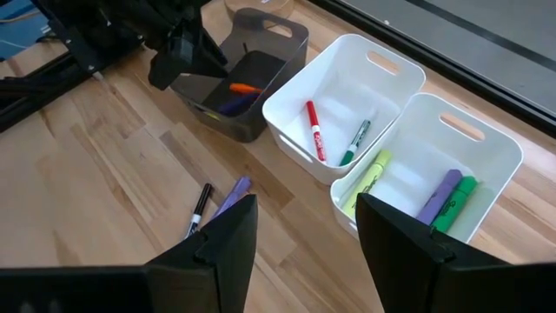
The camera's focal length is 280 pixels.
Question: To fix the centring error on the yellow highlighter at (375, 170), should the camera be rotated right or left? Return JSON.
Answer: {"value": "right"}

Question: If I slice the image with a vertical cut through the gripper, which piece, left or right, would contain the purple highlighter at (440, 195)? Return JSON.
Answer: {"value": "right"}

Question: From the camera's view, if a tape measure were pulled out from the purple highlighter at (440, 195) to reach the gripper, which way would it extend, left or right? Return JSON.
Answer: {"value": "left"}

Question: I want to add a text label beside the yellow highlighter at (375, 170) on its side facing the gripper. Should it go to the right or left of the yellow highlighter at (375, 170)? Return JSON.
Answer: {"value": "left"}

